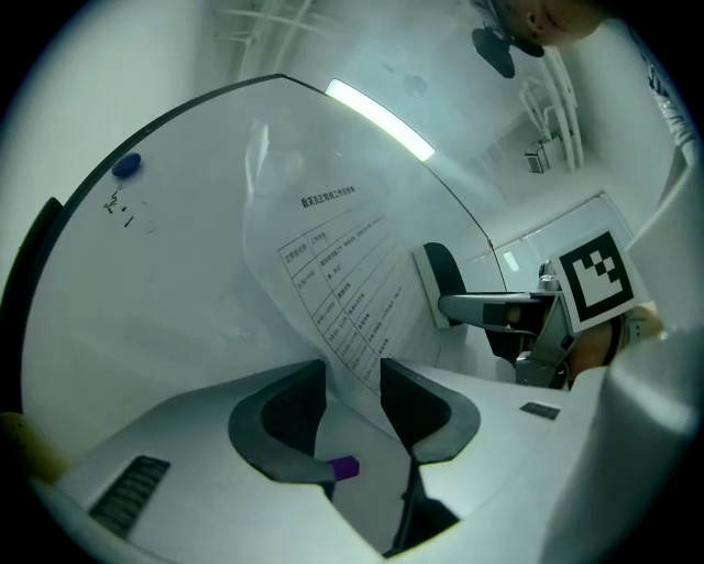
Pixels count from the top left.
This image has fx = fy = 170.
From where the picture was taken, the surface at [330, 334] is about 4.5 in away.
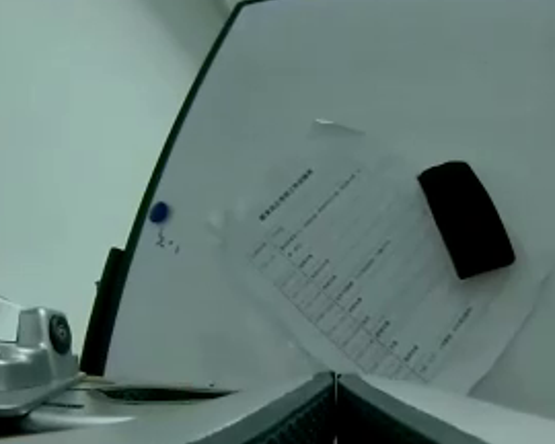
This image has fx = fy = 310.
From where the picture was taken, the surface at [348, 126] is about 14.3 in away.
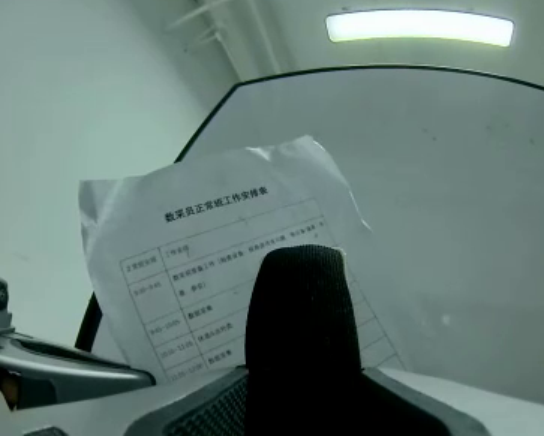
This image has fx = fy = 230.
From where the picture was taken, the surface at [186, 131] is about 71.2 in away.
